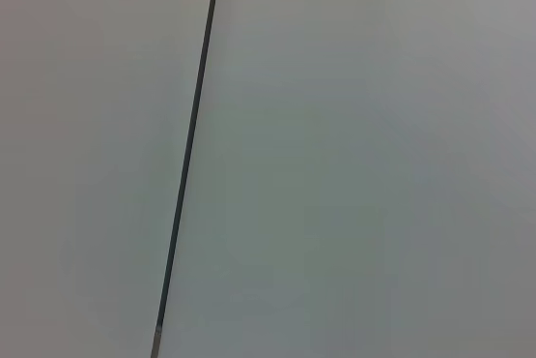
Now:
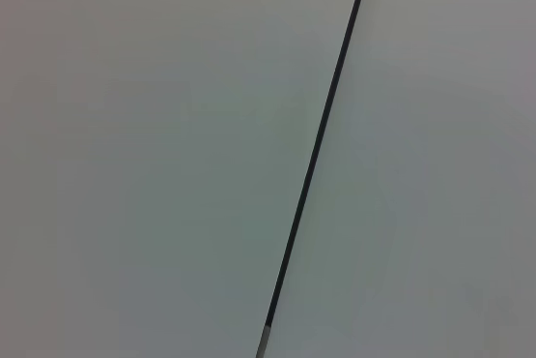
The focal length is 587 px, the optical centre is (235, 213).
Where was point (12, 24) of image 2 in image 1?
out of view
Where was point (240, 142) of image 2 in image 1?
[116, 163]
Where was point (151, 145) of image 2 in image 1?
[30, 174]
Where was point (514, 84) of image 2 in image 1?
[348, 91]
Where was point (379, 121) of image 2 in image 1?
[239, 133]
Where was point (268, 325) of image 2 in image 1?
[159, 326]
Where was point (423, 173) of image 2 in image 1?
[281, 175]
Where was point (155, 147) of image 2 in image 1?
[34, 176]
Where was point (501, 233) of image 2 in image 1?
[350, 219]
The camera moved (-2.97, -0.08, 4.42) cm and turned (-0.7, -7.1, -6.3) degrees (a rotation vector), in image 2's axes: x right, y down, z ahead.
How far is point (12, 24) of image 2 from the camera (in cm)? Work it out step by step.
Same point in image 1: out of view, so can't triangulate
Depth by eye ≈ 33.2 cm
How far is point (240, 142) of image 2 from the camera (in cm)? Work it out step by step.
Same point in image 1: (116, 163)
Lens distortion: small
Corrected for the turn = (116, 163) rotated by (0.7, 7.1, 6.3) degrees = (196, 148)
Parallax in x = 196 - 240 = -44 px
Pixels from centre = 196 - 235 = -39 px
Depth = (focal length * move right - pixels from centre * move ahead) / parallax = (587 * (-2.97) - (-39) * 4.42) / (-44) = (-1743.39 - (-172.38)) / (-44) = -1571.01 / (-44) = 35.7 cm
